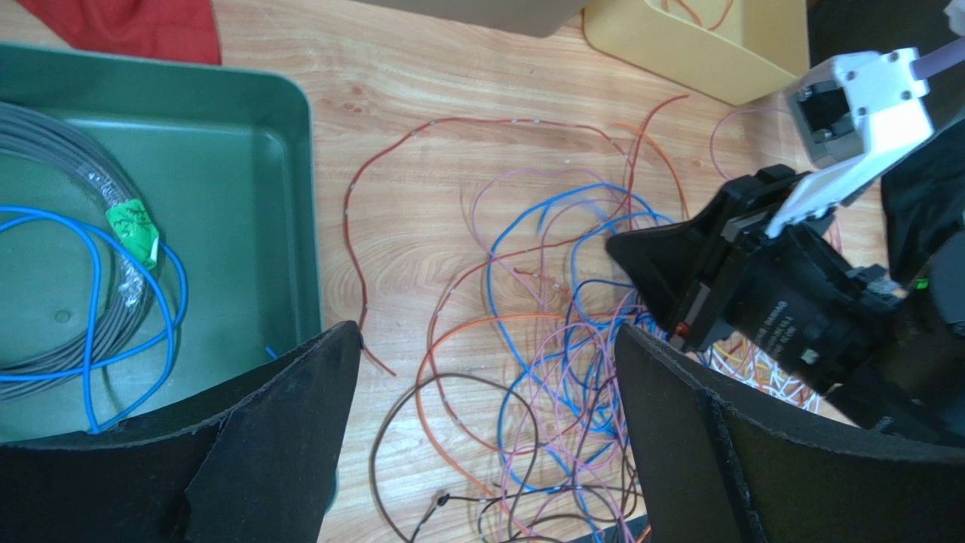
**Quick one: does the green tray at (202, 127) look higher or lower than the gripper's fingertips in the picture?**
The green tray at (202, 127) is higher in the picture.

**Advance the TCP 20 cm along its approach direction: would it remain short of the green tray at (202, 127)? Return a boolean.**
false

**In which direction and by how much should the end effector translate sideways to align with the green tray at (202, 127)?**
Close to 0.139 m to the left.

